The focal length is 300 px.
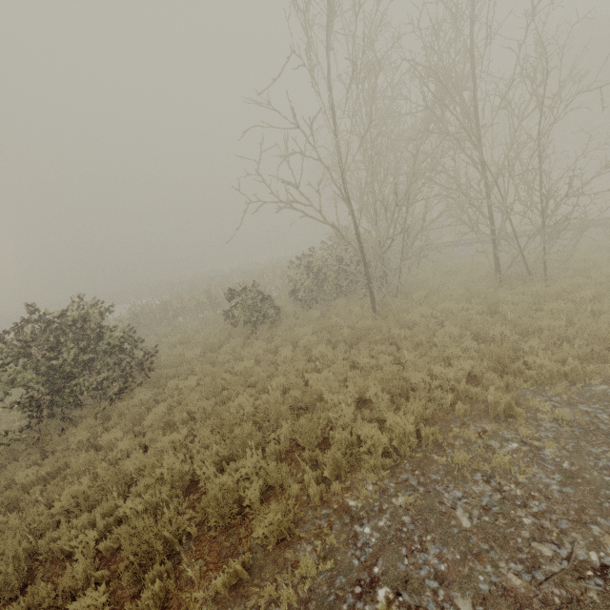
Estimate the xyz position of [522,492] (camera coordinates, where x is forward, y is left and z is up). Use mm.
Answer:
(4152, -2965, -2550)

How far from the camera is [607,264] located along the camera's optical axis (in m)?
10.7

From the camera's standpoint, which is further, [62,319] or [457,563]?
[62,319]

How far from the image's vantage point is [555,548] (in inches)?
136

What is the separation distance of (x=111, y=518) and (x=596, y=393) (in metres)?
8.82

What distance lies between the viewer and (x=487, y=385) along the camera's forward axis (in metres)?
6.30

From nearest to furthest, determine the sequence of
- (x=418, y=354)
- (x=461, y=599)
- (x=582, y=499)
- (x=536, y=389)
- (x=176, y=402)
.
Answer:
(x=461, y=599) → (x=582, y=499) → (x=536, y=389) → (x=418, y=354) → (x=176, y=402)

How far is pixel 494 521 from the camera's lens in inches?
153

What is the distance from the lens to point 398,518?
165 inches

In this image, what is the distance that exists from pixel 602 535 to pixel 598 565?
0.41 meters

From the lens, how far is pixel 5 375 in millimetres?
7512

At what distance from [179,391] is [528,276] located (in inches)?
500

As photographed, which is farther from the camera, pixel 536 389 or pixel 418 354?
pixel 418 354

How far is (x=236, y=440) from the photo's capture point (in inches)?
227

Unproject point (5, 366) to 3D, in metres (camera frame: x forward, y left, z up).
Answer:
(7.62, 7.49, -1.54)

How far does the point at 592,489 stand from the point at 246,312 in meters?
10.4

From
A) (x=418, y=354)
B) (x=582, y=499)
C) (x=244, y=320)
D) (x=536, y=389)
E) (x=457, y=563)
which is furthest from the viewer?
(x=244, y=320)

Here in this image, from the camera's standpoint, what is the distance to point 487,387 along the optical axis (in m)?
6.31

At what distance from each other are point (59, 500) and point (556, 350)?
1049cm

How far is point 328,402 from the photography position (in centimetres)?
683

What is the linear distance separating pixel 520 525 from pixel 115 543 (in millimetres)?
5801

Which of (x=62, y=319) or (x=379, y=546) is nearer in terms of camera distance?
(x=379, y=546)
